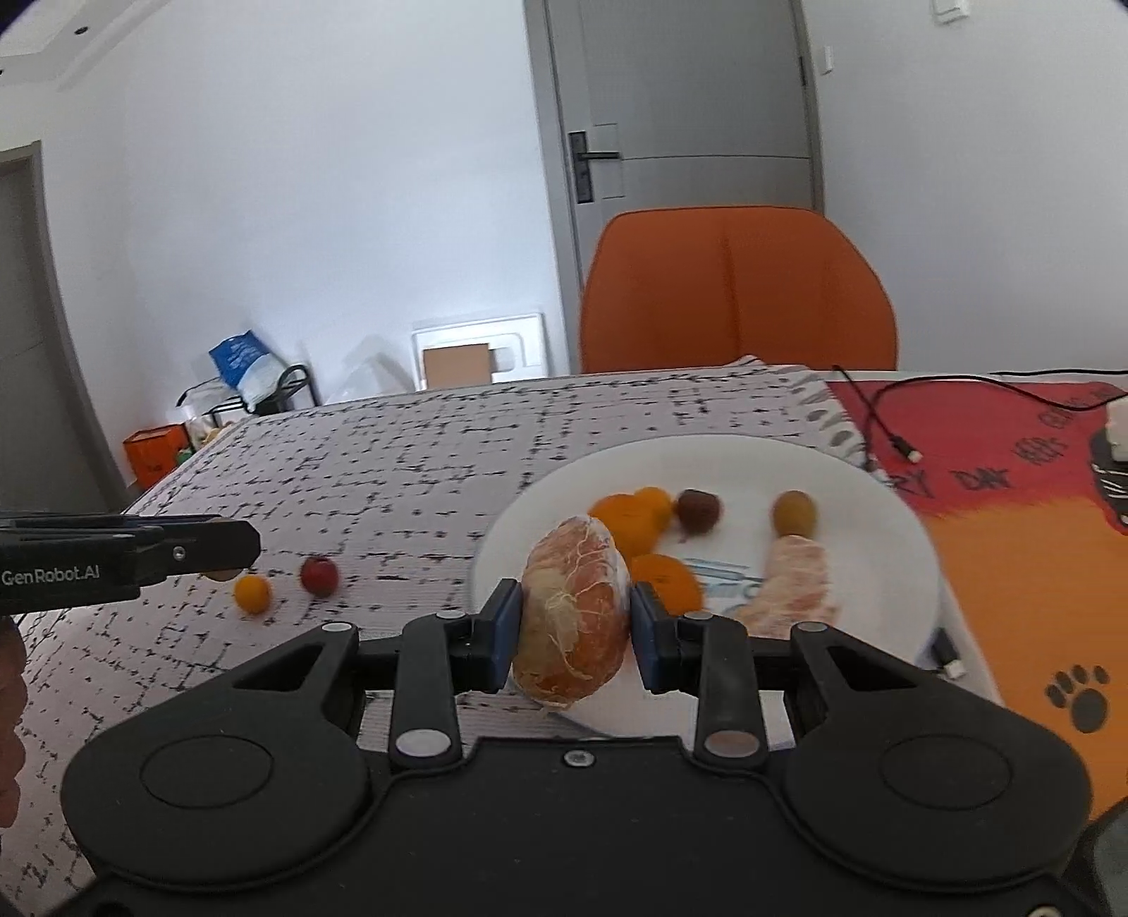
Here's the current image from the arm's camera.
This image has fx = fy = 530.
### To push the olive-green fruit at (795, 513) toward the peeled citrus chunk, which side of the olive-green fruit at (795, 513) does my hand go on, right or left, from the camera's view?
right

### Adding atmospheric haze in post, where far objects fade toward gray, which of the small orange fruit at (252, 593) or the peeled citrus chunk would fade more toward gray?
the small orange fruit

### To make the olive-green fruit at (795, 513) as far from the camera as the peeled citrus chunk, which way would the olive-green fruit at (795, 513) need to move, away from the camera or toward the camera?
toward the camera

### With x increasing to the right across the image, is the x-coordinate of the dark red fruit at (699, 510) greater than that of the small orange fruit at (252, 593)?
yes

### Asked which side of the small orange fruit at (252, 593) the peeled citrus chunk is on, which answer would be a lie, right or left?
left

